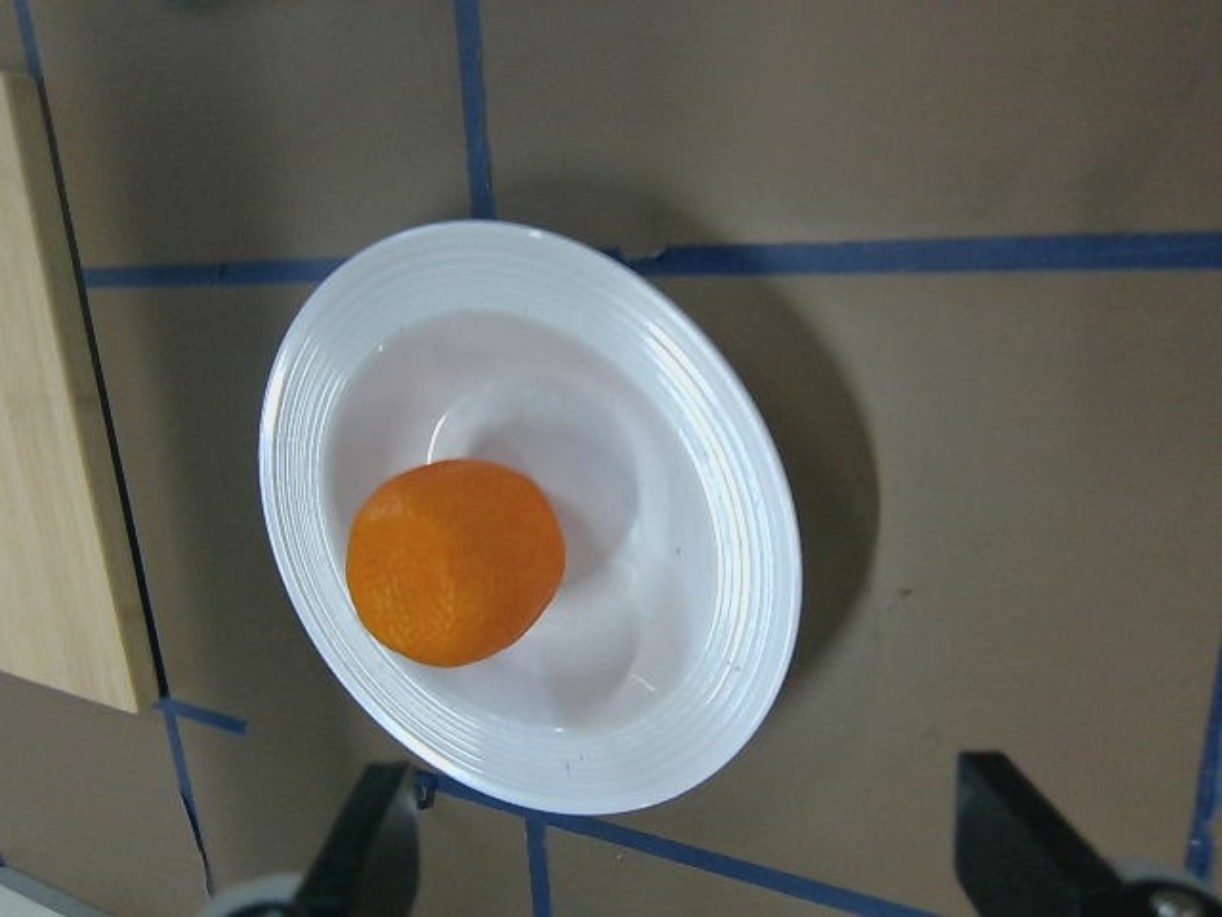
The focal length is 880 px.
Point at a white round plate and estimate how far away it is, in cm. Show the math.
Pixel: (478, 339)
Edge pixels: (363, 251), (696, 784)
Span in pixels = sqrt((696 - 363)**2 + (784 - 251)**2) = 628 px
Actual span ~ 22.1 cm
Depth = focal length * actual span / span in pixels = 880 * 22.1 / 628 = 31.0 cm
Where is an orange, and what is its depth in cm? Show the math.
Pixel: (455, 545)
Edge pixels: (353, 601), (557, 520)
Span in pixels = sqrt((557 - 353)**2 + (601 - 520)**2) = 219 px
Actual span ~ 7.6 cm
Depth = focal length * actual span / span in pixels = 880 * 7.6 / 219 = 30.5 cm
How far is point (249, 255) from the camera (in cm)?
37.7
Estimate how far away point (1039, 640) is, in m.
0.275
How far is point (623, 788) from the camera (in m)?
0.332
